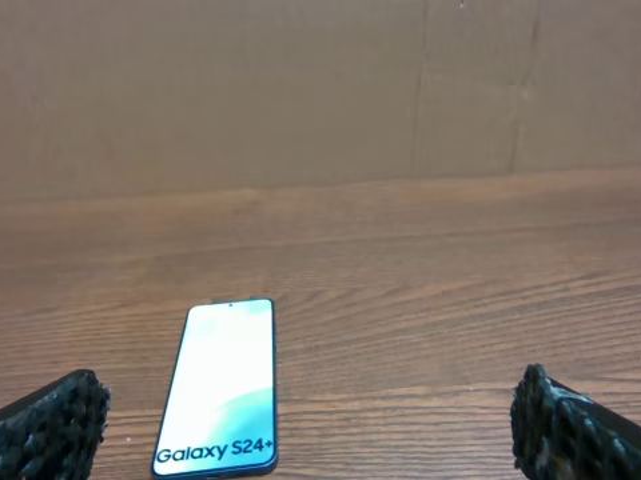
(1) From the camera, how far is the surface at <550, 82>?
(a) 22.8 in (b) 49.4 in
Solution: (a) 22.8 in
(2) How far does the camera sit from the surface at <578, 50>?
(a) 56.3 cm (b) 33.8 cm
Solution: (a) 56.3 cm
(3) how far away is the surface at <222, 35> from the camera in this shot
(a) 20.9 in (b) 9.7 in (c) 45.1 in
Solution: (a) 20.9 in
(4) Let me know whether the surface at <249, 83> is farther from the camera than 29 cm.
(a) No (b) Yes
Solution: (b) Yes
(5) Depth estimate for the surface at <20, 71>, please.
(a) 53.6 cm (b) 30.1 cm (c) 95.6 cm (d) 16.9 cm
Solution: (a) 53.6 cm
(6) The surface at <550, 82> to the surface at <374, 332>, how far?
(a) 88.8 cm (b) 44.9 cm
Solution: (b) 44.9 cm
